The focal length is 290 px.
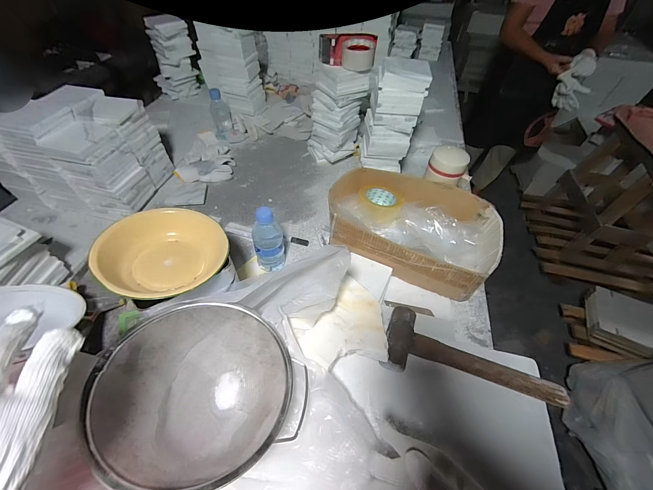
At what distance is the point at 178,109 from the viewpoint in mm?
1015

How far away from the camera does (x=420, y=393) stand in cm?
46.1

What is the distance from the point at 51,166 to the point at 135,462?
2.038 feet

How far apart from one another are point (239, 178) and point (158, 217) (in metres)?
0.399

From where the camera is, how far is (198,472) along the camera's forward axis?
342 millimetres

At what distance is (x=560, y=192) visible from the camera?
5.655 ft

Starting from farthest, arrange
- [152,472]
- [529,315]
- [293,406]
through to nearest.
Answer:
[529,315] > [293,406] > [152,472]

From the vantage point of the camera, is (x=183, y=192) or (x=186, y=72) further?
(x=186, y=72)

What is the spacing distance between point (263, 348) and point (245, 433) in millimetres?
111

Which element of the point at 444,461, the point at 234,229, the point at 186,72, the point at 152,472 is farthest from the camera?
the point at 186,72

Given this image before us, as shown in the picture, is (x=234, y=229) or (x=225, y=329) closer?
(x=225, y=329)

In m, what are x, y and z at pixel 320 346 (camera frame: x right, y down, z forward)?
(-0.009, 0.157, 0.442)

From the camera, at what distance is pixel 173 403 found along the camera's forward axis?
44.0 cm

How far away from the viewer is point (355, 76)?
2.332 ft

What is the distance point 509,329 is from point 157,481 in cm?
167.8

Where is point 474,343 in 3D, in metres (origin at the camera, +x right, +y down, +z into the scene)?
(0.290, 0.193, 0.562)

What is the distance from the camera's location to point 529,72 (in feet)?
4.180

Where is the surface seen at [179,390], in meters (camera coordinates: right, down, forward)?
(-0.231, 0.228, 0.449)

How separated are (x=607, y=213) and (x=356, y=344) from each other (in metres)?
1.644

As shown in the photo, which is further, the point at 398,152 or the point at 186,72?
the point at 186,72

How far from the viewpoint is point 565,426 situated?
1.155 metres

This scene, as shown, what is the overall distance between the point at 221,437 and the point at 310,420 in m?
0.126

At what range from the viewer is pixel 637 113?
132.3 cm
